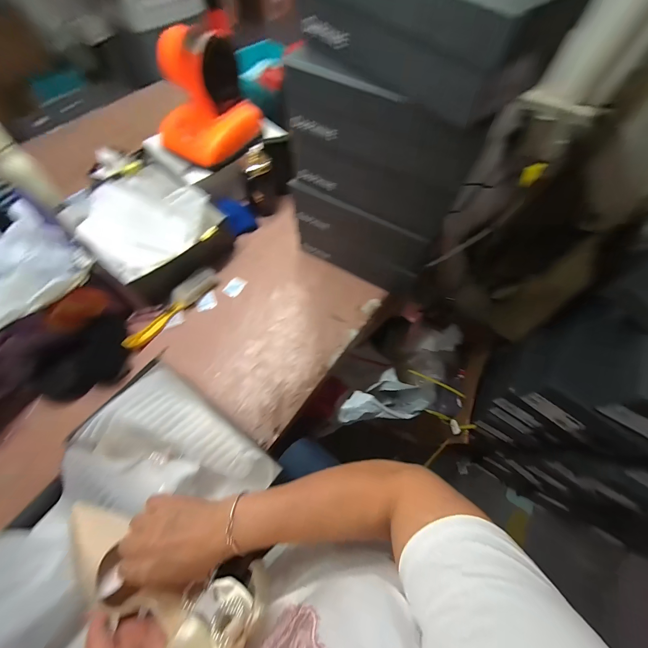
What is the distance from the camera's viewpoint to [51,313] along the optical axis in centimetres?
49.1

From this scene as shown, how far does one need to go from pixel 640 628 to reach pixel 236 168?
194.6 centimetres

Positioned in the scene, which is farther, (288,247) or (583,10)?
(288,247)

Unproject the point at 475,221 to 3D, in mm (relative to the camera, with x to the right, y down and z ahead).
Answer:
(371, -250, 696)

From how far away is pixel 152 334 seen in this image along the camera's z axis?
0.606 metres

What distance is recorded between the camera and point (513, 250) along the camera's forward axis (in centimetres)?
66.9

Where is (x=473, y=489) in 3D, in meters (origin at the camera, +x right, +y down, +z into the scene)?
(0.612, 0.674, 1.160)

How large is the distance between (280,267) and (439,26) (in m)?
0.508

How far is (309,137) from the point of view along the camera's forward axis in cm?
47.0

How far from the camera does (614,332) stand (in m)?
0.504

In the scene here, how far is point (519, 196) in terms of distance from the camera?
61.4cm

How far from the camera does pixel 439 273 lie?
891 mm

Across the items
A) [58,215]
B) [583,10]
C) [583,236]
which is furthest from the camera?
[58,215]

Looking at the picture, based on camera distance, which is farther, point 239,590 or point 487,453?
point 487,453

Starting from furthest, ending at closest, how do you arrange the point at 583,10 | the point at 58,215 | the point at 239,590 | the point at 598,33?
the point at 58,215 → the point at 598,33 → the point at 583,10 → the point at 239,590

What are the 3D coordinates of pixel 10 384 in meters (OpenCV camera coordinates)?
(-0.555, 0.106, 0.503)

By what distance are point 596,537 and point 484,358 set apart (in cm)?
75.2

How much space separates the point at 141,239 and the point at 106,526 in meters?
0.572

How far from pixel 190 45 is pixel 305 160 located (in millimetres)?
349

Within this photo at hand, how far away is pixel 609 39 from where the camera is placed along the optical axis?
1.422 feet

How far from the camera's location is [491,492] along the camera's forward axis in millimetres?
1131

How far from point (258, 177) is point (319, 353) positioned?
1.528 feet

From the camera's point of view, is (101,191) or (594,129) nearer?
(594,129)
